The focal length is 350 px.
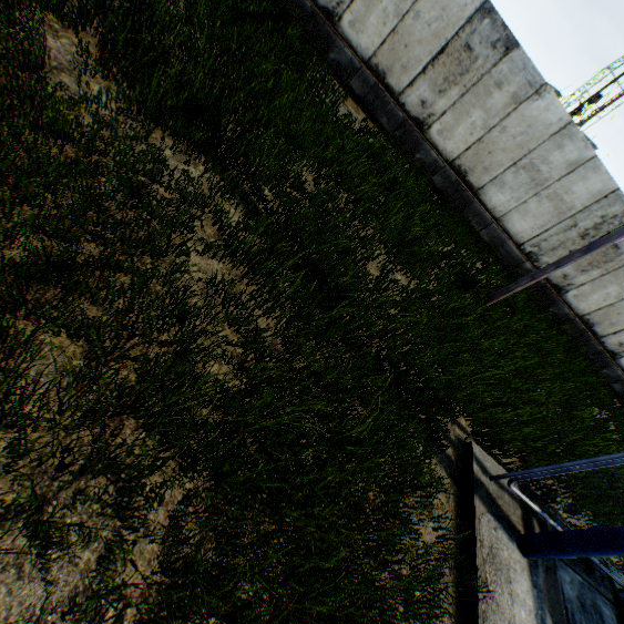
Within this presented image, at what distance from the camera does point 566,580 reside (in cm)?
539

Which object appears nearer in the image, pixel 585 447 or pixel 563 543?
pixel 563 543

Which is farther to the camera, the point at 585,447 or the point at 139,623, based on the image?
the point at 585,447

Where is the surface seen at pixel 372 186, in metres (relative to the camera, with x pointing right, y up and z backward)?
(1.31, 2.66, -7.37)

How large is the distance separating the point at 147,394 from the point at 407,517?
304 cm

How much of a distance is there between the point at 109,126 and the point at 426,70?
8.65m

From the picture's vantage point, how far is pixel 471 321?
7.02m

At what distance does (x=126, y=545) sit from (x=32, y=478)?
779 millimetres

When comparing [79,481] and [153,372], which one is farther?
[153,372]

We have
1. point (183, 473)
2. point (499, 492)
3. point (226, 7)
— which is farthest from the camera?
point (226, 7)

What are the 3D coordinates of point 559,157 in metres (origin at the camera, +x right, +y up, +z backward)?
(6.92, 4.31, -9.45)

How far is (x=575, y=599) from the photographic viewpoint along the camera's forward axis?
17.4 feet

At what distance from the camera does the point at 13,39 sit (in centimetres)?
370

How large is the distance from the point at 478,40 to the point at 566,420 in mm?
9637

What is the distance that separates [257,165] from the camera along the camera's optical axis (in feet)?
17.2

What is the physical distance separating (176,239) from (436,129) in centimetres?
911

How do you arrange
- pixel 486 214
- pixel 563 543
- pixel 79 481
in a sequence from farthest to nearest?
pixel 486 214, pixel 563 543, pixel 79 481

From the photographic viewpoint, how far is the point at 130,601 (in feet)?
7.44

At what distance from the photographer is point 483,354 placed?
6876mm

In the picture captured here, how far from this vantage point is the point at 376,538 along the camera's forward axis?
3573 mm

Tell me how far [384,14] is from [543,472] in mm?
10658

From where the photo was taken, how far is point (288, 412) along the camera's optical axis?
3362 mm

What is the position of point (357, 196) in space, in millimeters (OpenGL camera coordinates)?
(903, 2265, -6832)
